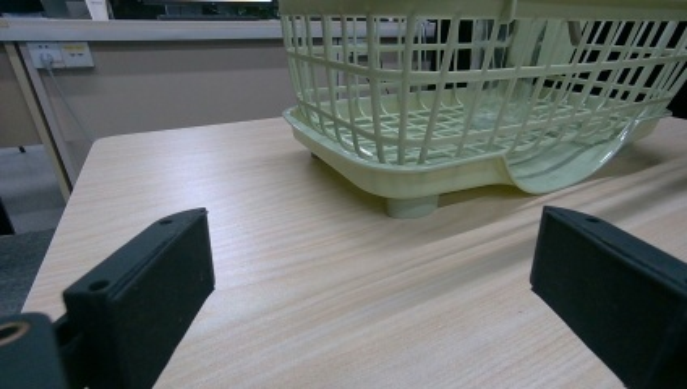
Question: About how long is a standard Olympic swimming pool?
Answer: 50 metres

Question: Along the viewing direction, how far away is the surface at column 601, row 112?
Answer: 31.1 centimeters

Question: How far into the scene is the surface at column 514, row 227, counting from the camera?
Answer: 25.5 centimeters

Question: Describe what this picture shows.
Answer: A pale green plastic basket with open slatted sides stands on a wooden-looking table, with two dark gripper fingers in the foreground and a partition with a wall socket behind.

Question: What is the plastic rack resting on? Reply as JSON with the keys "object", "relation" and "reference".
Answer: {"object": "plastic rack", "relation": "on", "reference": "table"}

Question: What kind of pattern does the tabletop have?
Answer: The tabletop has a light wood-grain pattern with fine streaks.

